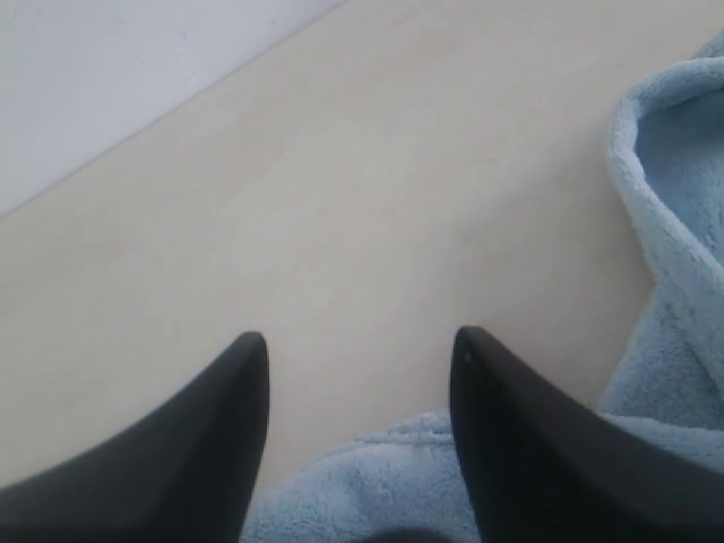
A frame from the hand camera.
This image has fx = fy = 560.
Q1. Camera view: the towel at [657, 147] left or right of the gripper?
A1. right

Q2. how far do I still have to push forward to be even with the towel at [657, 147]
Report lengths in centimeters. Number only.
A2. 16.0

